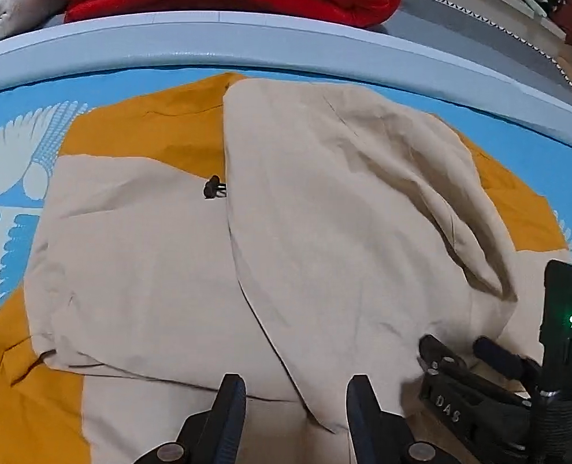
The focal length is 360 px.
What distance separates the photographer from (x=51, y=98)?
0.368m

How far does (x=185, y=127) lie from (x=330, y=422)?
0.948 feet

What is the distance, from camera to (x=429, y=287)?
0.268m

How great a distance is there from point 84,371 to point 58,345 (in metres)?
0.027

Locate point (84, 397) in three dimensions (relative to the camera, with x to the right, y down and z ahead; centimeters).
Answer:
(-13.8, 10.5, 19.2)

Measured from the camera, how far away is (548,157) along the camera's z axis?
50.1 cm

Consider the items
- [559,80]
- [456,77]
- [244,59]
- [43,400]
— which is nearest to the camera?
[43,400]

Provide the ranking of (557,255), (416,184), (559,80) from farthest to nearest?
(559,80) → (557,255) → (416,184)

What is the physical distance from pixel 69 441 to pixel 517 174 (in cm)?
60.0

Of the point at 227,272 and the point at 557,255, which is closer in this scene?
the point at 227,272

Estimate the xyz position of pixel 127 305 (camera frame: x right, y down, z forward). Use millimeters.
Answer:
(-112, 48, 229)

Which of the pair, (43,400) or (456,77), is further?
(456,77)

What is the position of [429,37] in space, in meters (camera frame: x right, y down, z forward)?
(0.298, -0.435, 0.645)

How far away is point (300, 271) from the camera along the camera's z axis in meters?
0.272

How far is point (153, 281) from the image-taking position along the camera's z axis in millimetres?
244

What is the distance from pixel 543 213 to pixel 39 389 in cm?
58.1

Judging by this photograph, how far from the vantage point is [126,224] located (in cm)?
26.1

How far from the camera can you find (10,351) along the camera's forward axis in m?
0.194

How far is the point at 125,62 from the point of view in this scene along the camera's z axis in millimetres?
404

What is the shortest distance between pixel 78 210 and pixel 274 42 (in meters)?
0.349

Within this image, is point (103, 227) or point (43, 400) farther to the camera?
point (103, 227)

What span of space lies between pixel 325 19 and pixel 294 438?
0.587 meters

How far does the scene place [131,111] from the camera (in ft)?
1.130
